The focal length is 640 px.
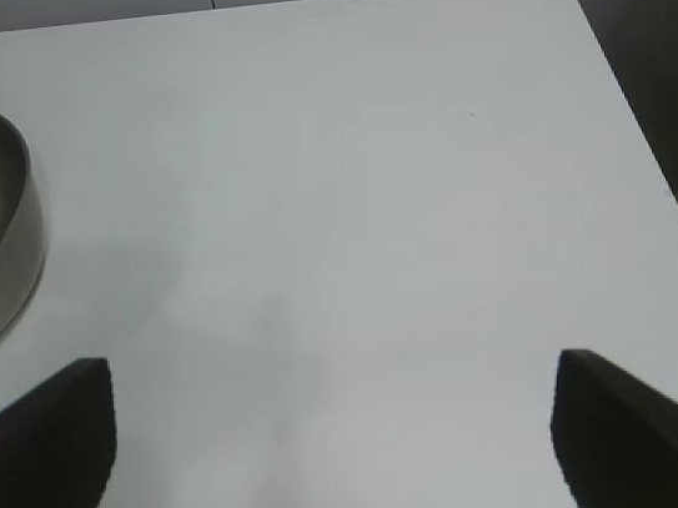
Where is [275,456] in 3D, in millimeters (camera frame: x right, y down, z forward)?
(-32, 100, 320)

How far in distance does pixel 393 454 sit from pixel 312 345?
76 millimetres

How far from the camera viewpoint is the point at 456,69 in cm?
52.5

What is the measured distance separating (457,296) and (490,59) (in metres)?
0.248

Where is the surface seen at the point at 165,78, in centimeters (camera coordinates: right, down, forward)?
(-14.8, -15.0, 54.0)

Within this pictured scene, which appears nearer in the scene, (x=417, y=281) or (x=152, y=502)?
(x=152, y=502)

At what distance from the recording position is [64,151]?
1.581ft

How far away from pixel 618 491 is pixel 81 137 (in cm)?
47.7

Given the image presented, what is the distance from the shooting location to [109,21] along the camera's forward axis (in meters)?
0.606

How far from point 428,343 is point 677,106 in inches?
21.75

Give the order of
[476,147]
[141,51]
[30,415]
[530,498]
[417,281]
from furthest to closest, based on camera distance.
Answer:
[141,51] → [476,147] → [417,281] → [530,498] → [30,415]

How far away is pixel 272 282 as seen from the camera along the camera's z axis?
39.0 centimetres

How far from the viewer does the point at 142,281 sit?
396 millimetres

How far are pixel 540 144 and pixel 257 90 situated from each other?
0.738 feet

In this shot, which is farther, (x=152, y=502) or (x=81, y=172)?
(x=81, y=172)

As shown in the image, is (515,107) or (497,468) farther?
(515,107)

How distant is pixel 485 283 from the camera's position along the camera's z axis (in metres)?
0.383

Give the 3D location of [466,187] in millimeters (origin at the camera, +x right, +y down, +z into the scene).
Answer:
(86, -45, 435)

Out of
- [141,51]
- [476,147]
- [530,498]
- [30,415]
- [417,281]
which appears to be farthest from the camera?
[141,51]

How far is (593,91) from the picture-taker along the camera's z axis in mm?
496

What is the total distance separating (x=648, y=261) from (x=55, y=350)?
34.9 centimetres

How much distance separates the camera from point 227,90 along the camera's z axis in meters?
0.523

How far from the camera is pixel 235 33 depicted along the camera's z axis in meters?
0.580
